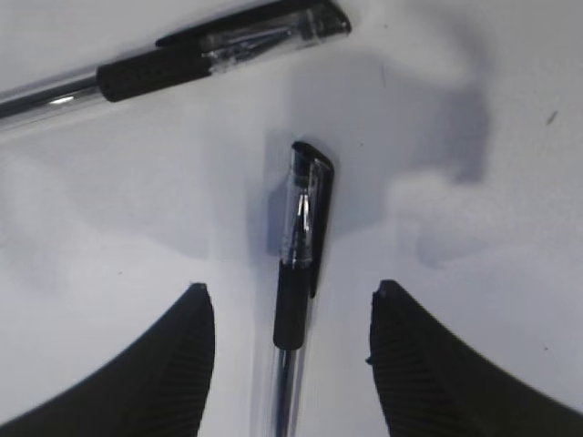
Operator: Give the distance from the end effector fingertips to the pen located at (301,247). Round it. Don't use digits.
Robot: Two centimetres
